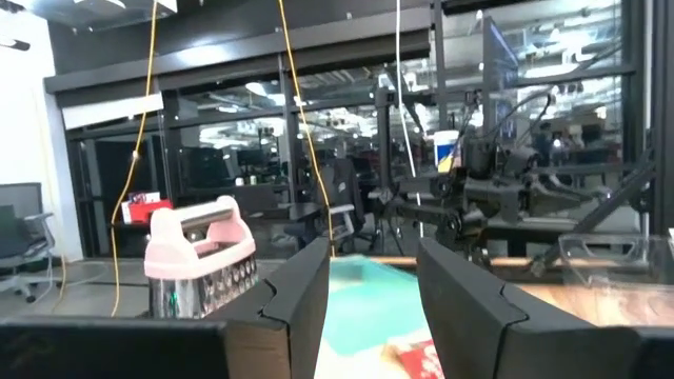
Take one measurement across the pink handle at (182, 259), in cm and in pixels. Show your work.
True size ≈ 12.2 cm
Opposite edges: (143, 264), (255, 252)
Size in the image = √((255 − 143)² + (264 − 252)²) = 113 px
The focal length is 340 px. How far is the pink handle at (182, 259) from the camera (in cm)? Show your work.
Distance = focal length × true size ÷ size in the image = 340 × 12.2 ÷ 113 = 36.7 cm
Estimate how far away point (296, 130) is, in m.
3.64
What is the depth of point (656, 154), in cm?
60.0
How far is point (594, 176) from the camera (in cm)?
323.0
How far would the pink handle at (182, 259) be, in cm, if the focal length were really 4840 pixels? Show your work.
Distance = focal length × true size ÷ size in the image = 4840 × 12.2 ÷ 113 = 522.5 cm
